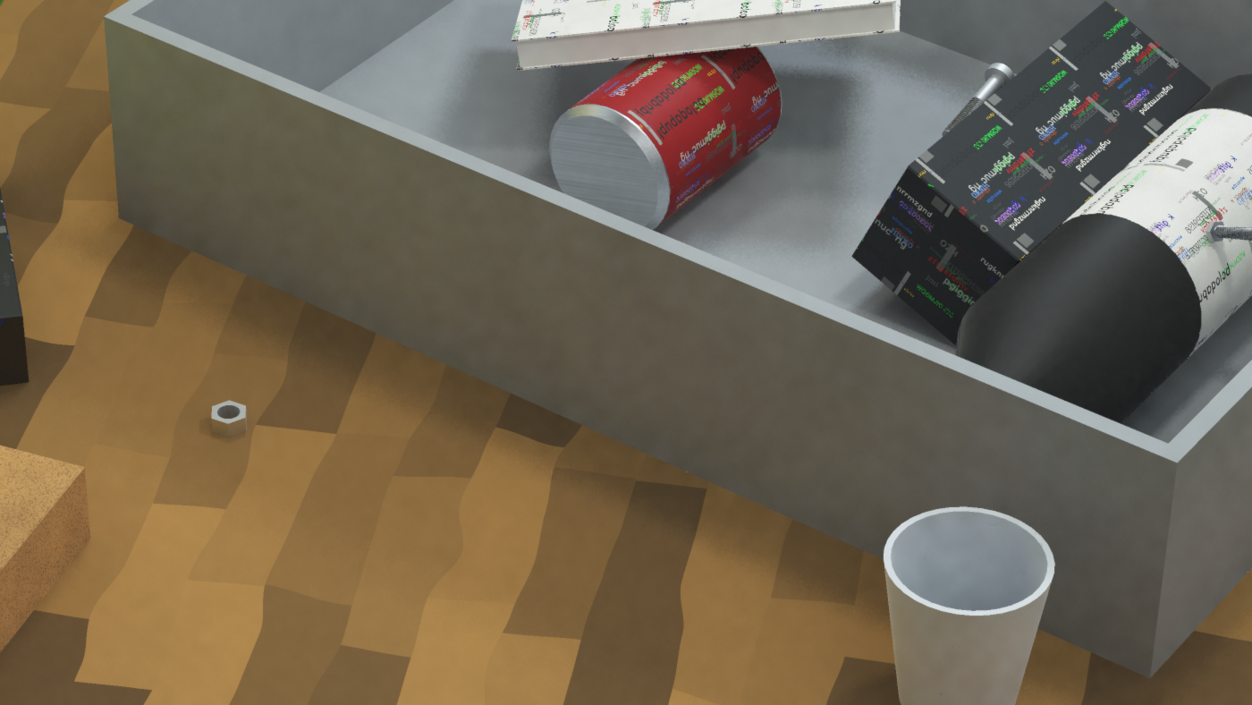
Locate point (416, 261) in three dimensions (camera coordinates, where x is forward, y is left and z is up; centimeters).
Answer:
(185.7, 10.1, 4.4)

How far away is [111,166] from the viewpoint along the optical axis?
79.35 inches

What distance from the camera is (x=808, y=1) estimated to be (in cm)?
195.5

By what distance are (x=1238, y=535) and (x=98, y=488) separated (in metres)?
0.52

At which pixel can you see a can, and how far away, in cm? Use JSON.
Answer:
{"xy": [664, 131], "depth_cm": 192.8}

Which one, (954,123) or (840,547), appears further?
(954,123)

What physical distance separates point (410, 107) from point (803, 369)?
15.82 inches

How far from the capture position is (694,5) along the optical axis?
1.97m

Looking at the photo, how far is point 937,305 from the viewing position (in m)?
1.89

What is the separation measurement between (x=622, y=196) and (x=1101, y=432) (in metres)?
0.38

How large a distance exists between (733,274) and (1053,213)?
0.21 m

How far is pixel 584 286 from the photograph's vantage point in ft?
5.89

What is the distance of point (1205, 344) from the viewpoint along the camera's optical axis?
1.90 metres

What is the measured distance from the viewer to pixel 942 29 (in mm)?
2113

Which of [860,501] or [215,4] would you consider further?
[215,4]

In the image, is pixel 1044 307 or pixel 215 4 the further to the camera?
pixel 215 4

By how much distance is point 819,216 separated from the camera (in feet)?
6.51

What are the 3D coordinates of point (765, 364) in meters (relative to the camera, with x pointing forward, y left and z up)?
(1.749, -0.063, -0.005)
